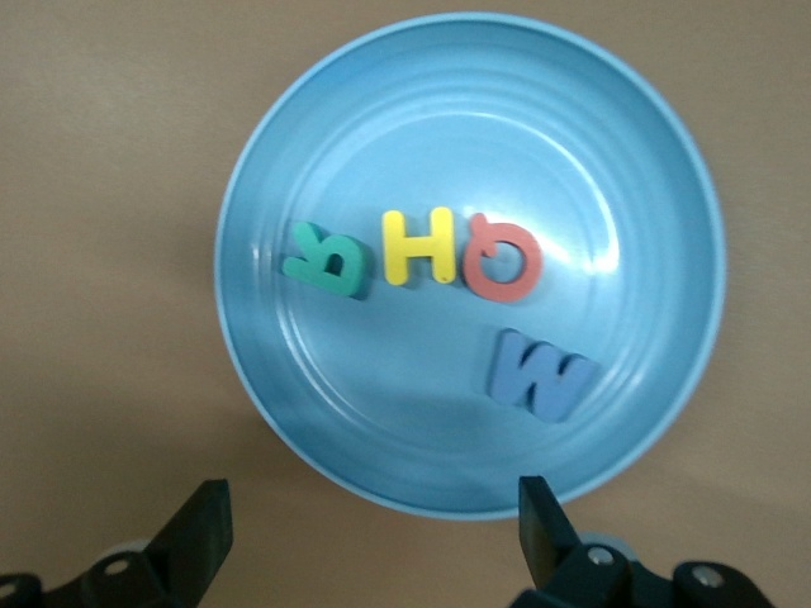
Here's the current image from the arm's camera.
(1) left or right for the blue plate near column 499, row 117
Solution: Right, no doubt.
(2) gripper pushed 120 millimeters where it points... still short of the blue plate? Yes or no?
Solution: No.
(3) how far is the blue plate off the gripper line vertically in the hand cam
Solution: That's 132 millimeters up, gripper frame.
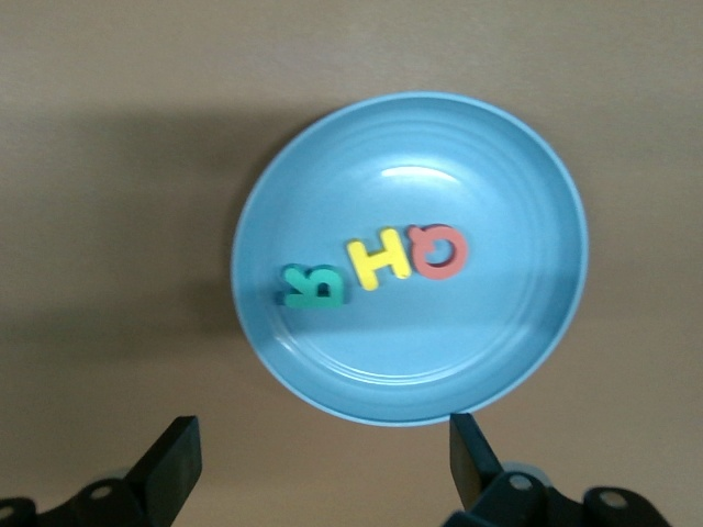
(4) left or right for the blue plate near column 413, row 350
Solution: Right, no doubt.
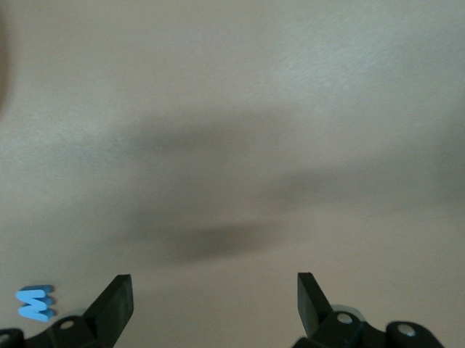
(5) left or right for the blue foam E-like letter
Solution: Left, no doubt.
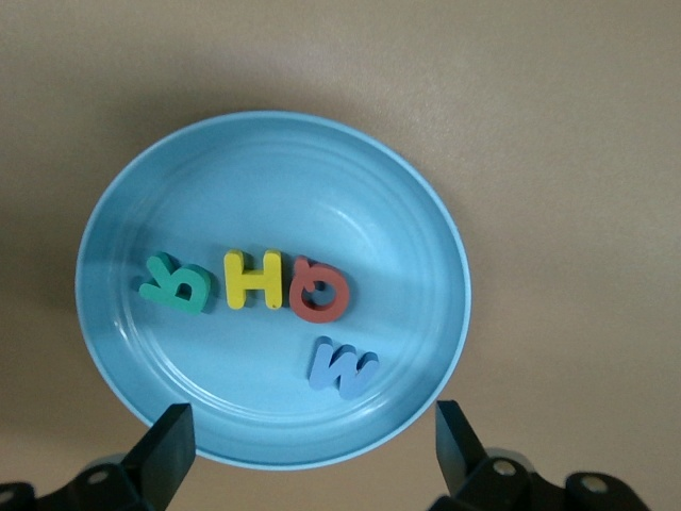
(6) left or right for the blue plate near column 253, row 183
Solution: Left, no doubt.
